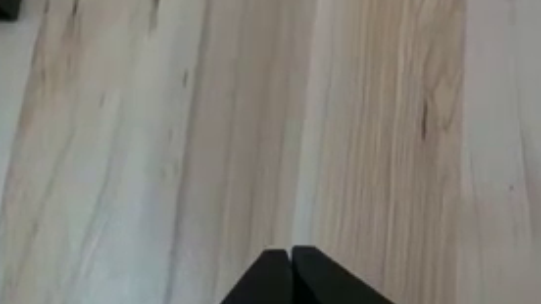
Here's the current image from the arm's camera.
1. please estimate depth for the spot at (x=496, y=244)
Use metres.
0.174 m
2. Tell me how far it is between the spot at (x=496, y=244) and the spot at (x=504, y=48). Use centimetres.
5.7 cm
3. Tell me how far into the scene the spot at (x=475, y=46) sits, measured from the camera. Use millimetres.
190 mm
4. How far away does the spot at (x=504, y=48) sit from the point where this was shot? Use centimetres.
18.9 cm
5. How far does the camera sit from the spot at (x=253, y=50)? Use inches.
7.7 in
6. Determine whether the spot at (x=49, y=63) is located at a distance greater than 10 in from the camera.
No
